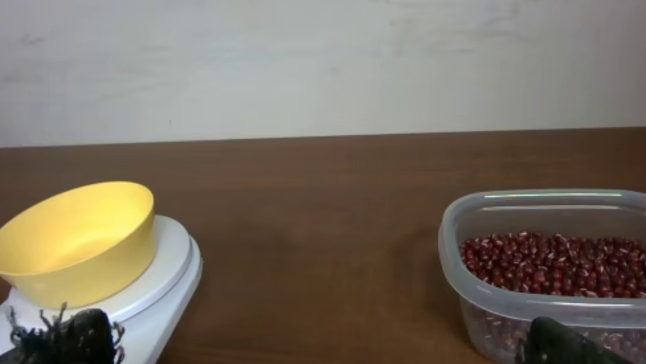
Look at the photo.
<question>Work out how far left or right the white scale located at <147, 306> is from the claw. [centimeters] Use signs: + is right.</question>
<answer>-13.0</answer>
<question>What is the Euclidean distance from the gripper fingertips to the pale yellow bowl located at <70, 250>? [centimeters]</question>
<answer>34.9</answer>
<question>How far forward of the tool tip is the white scale located at <147, 306>, along the tool axis? [centimeters]</question>
<answer>17.6</answer>
